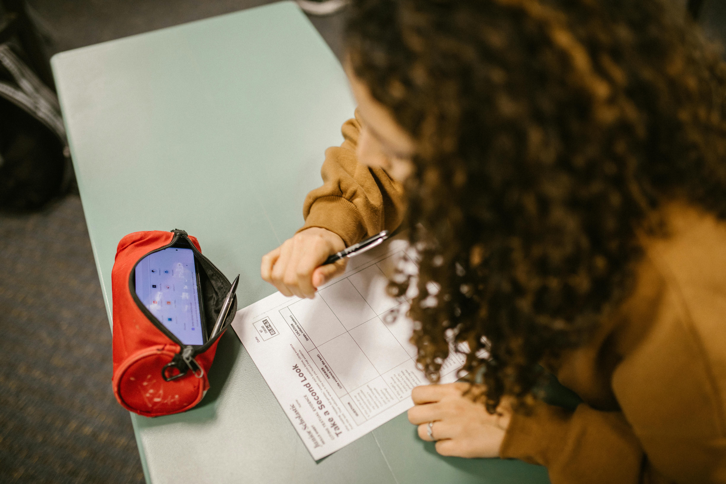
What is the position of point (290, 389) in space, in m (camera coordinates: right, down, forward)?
(-0.10, 0.21, 0.63)

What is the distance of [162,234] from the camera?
71cm

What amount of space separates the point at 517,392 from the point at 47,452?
1.27m

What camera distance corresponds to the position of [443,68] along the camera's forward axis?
35 cm

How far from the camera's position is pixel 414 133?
1.30 feet

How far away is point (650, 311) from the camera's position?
44cm

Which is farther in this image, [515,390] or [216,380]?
[216,380]

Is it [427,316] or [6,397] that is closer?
[427,316]

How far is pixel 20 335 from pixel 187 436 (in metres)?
1.12

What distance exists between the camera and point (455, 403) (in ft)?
2.05

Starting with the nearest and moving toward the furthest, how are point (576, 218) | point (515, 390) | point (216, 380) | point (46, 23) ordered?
point (576, 218), point (515, 390), point (216, 380), point (46, 23)

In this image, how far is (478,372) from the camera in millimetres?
655

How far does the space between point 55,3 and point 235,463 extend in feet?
8.76

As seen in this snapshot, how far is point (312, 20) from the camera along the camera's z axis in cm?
236

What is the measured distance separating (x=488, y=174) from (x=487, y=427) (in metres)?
0.38

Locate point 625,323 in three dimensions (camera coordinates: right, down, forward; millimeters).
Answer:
(269, 83, 461)

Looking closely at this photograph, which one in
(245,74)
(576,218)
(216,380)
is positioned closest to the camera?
(576,218)

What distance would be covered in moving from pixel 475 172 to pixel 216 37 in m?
1.01

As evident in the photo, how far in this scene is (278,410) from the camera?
0.62 metres

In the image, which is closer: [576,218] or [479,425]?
[576,218]

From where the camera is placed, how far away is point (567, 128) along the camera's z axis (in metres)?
0.36

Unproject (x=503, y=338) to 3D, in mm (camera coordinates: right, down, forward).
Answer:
(158, 109, 506)

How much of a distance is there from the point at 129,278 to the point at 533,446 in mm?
574
